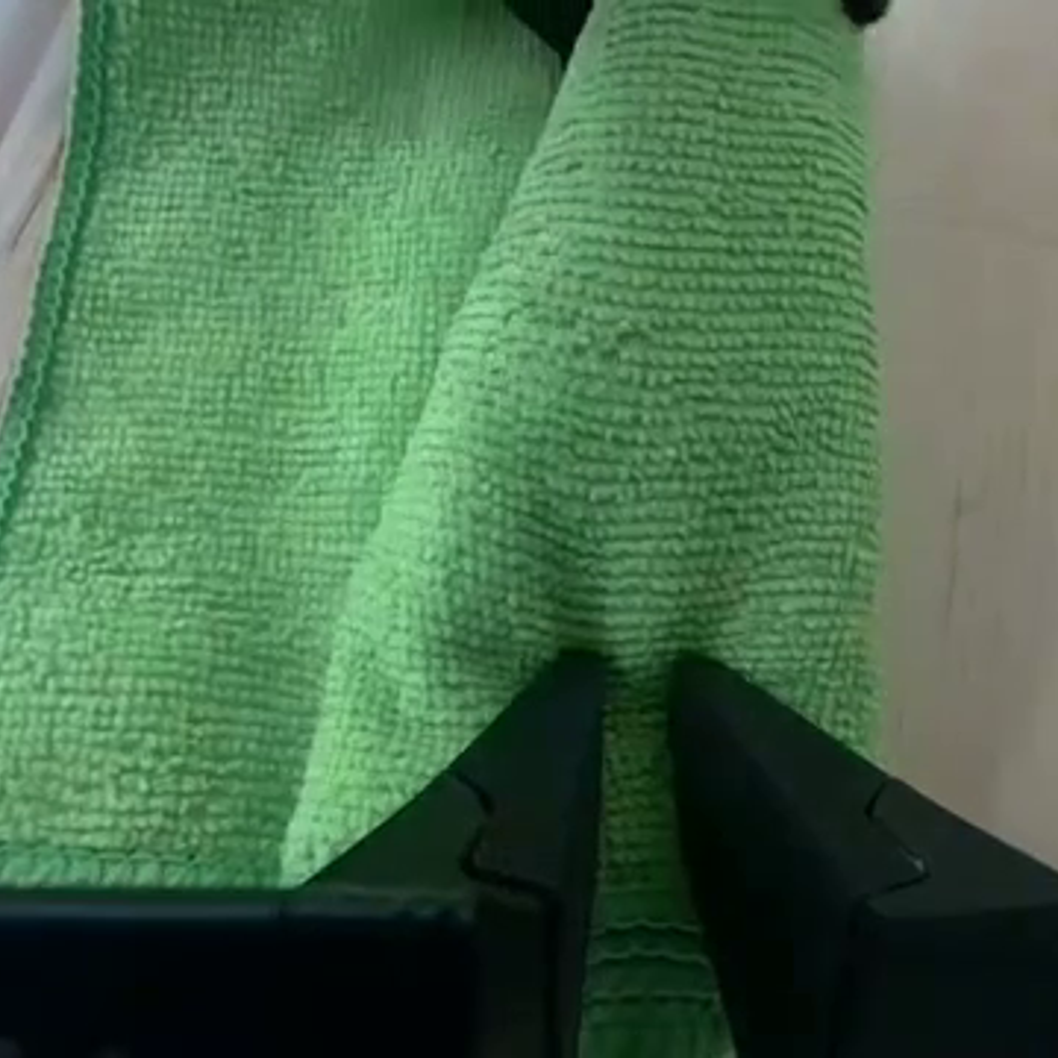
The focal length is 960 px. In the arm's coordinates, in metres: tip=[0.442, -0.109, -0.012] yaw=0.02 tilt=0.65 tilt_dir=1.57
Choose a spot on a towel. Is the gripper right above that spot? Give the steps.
Towel: pixel (177, 501)
Where the gripper would land: (646, 712)
Gap right in the image ≈ -0.060 m
Gap up in the image ≈ 0.027 m
Image right, in the arm's axes = (cos(yaw), sin(yaw)) = (cos(0.02), sin(0.02)) = (1.000, 0.020)
Image up, in the arm's axes = (-sin(yaw), cos(yaw)) = (-0.020, 1.000)
Move = gap right · image right + gap up · image up = -0.060 · (1.000, 0.020) + 0.027 · (-0.020, 1.000) = (-0.061, 0.026) m
New position = tip + move = (0.442, -0.109) + (-0.061, 0.026) = (0.381, -0.083) m
Distance to move = √((-0.061)² + 0.026²) = 0.066 m
Lined up (within 0.02 m)? 0.066 ≥ 0.02, so no
